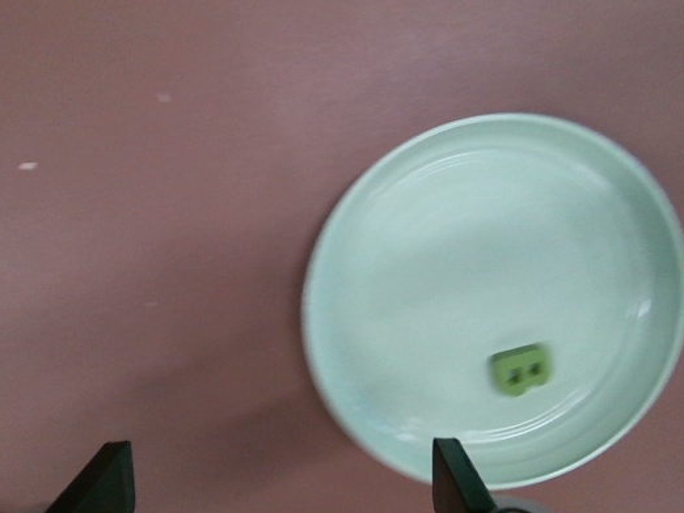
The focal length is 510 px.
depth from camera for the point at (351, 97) Somewhere near 26.8 cm.
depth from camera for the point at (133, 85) Somewhere near 25.9 cm.
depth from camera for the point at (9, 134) Somewhere near 25.7 cm.
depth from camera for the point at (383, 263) Somewhere near 27.7 cm.
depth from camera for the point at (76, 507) Somewhere near 11.0 cm.
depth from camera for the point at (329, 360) Somewhere near 26.2 cm.
